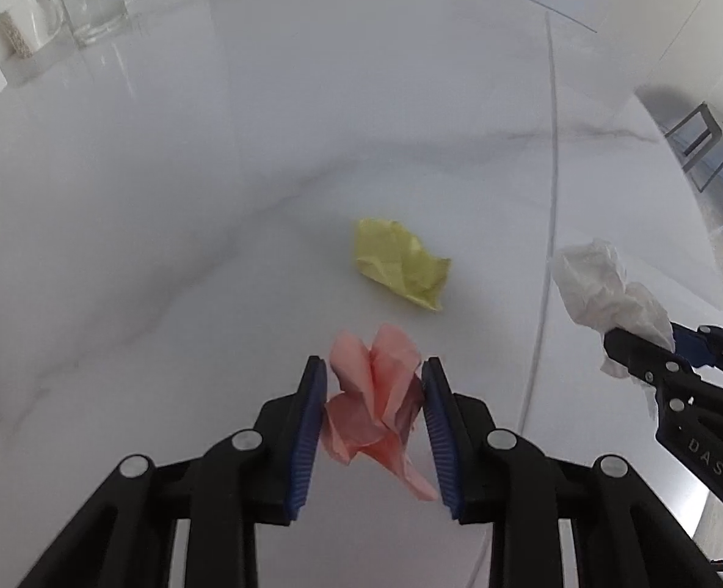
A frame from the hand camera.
Between the tissue located at 601,286 and the crumpled yellow paper located at 400,263, how far is it in centimetres?
Answer:
10.6 centimeters
If you measured from the camera, would the spot at pixel 388,438 or the spot at pixel 410,21 be closer?
Answer:
the spot at pixel 388,438
How far does the camera sit from the spot at pixel 624,45 in centimetres?
Answer:
126.0 centimeters
Can you estimate how far the crumpled pink paper located at 372,391 is from the white marble table located at 165,225 in centimetres?
Answer:
18.6 centimeters
How far is the white marble table located at 165,225 from where the picture was taken in centimetres?
Answer:
21.7 centimeters
does the camera sit more than 30 centimeters from the spot at pixel 49,270
(yes/no)
Answer:
no
